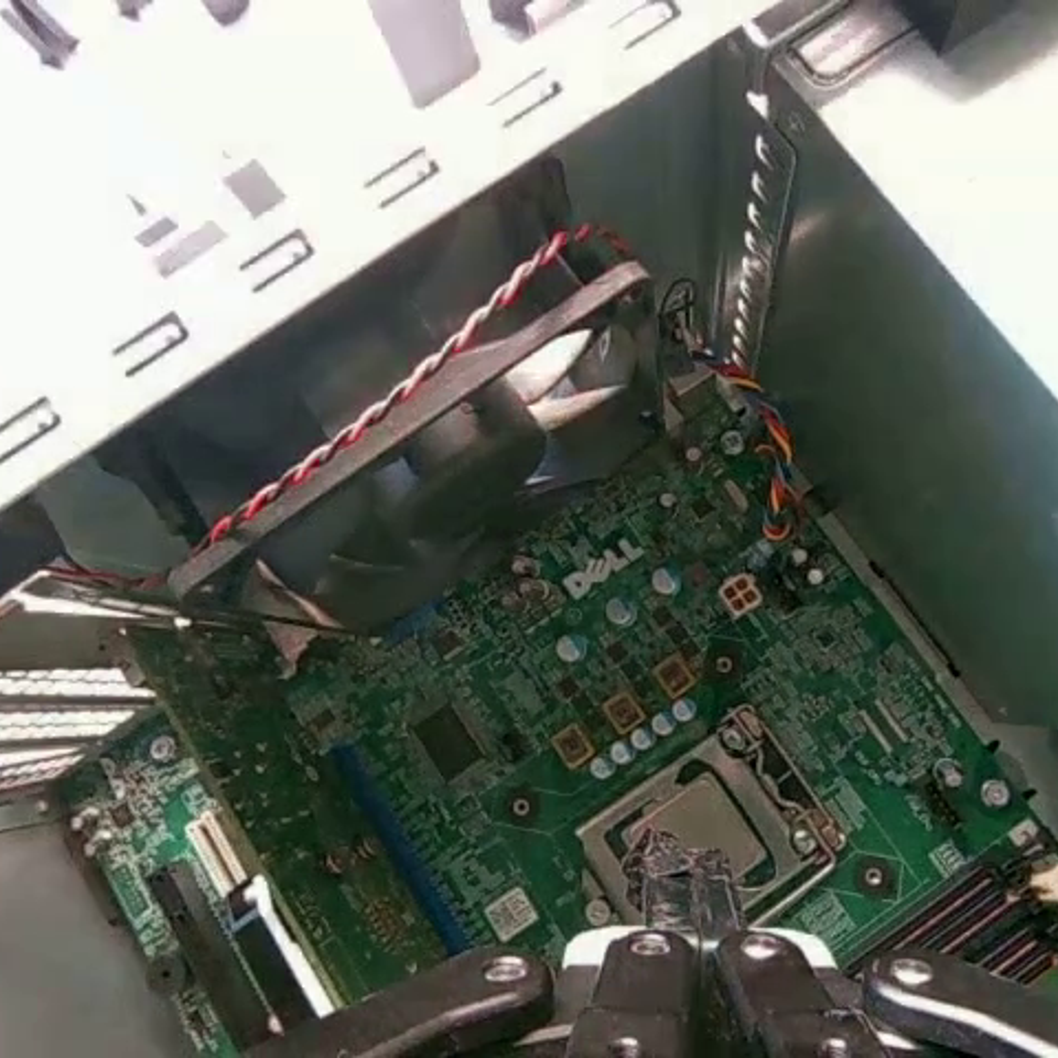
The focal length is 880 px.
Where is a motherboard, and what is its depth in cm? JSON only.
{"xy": [448, 783], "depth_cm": 27.1}
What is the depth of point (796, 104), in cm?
15.0
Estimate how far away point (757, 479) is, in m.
0.283
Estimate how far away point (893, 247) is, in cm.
15.2
